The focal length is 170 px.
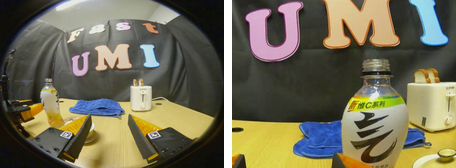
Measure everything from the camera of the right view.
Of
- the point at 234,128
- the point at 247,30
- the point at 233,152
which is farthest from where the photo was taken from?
the point at 247,30

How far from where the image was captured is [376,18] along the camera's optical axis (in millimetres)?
730

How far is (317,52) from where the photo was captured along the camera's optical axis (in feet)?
2.369

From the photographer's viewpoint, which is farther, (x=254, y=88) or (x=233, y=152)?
(x=254, y=88)

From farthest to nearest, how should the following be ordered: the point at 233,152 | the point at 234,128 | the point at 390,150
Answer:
the point at 234,128
the point at 233,152
the point at 390,150

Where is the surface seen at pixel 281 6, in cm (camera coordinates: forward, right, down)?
(69.5, -27.3, -42.5)

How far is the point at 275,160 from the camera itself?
311 mm

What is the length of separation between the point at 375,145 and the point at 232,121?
2.246 feet

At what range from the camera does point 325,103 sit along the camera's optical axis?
73.7cm

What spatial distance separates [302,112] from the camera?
73.3 centimetres

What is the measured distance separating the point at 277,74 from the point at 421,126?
625mm

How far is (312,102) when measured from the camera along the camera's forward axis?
73.4 cm

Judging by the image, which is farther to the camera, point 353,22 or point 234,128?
point 353,22

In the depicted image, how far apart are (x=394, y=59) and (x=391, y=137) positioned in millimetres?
653

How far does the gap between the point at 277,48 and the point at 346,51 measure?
31.0 centimetres

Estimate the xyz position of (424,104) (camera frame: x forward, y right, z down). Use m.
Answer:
(0.484, 0.254, 0.071)

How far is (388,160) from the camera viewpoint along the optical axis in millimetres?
163

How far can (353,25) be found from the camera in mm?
725

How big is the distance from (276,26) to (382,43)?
496 mm

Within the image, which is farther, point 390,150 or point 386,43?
point 386,43

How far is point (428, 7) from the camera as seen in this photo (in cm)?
75.6

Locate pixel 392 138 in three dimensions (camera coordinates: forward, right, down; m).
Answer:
(0.159, 0.052, 0.060)

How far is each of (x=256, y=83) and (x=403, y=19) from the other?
2.584ft
